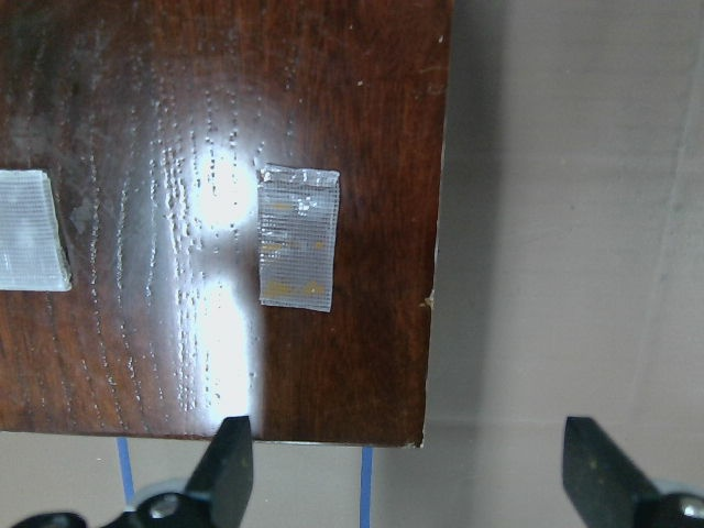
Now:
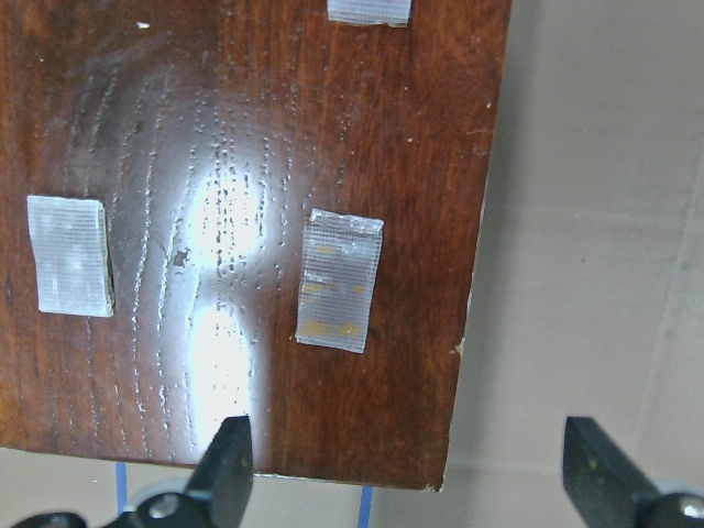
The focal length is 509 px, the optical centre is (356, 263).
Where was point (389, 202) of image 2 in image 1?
[344, 152]
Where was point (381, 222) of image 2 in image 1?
[336, 174]
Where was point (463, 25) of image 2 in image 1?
out of view
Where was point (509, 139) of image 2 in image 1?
[488, 85]
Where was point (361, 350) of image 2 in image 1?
[328, 309]
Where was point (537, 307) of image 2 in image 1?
[527, 259]
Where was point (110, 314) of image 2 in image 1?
[68, 287]
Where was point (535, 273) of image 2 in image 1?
[523, 224]
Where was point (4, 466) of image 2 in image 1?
[10, 450]
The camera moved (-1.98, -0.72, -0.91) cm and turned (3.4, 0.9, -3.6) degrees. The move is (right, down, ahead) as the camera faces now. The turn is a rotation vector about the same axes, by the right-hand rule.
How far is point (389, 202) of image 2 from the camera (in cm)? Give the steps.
Match in image 1: (344, 152)
Lens distortion: small
With the camera's turn undone = (344, 152) rotated by (-3.4, -0.9, 3.6) degrees = (342, 182)
Disparity in x = 342 − 389 = -47 px
Pixels from centre = 342 − 356 = -14 px
Depth = (focal length × move right − pixels from centre × move ahead) / disparity = (509 × (-1.98) − (-14) × (-0.91)) / (-47) = (-1007.82 − 12.74) / (-47) = -1020.56 / (-47) = 21.7 cm
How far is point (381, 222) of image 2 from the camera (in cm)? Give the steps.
Match in image 1: (336, 174)
Lens distortion: small
With the camera's turn undone = (336, 174) rotated by (-3.4, -0.9, 3.6) degrees = (333, 203)
Disparity in x = 333 − 381 = -48 px
Pixels from centre = 333 − 356 = -23 px
Depth = (focal length × move right − pixels from centre × move ahead) / disparity = (509 × (-1.98) − (-23) × (-0.91)) / (-48) = (-1007.82 − 20.93) / (-48) = -1028.75 / (-48) = 21.4 cm
